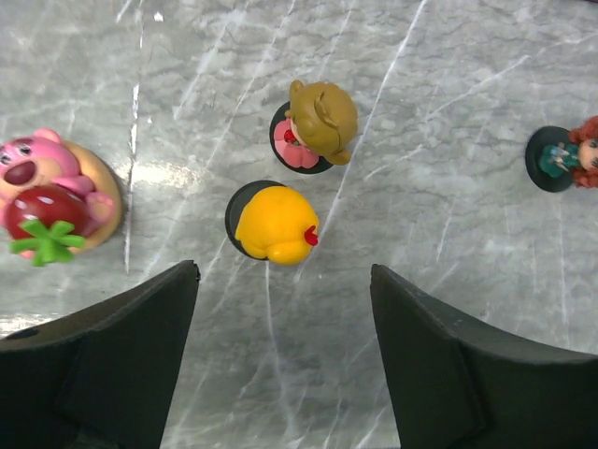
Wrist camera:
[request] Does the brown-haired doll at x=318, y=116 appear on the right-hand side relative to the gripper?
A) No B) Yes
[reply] B)
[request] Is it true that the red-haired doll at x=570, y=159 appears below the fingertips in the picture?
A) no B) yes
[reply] A)
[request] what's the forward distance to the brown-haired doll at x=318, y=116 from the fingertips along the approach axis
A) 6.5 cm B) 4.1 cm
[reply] A)
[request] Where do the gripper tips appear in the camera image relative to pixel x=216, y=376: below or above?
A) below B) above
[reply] B)
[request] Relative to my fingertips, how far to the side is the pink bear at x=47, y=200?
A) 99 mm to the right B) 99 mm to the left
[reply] B)
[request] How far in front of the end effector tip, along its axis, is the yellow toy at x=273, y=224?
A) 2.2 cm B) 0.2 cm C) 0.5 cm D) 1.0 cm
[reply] A)
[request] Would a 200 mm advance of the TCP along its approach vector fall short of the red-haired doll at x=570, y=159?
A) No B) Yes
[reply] A)
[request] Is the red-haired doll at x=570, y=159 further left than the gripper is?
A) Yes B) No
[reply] B)
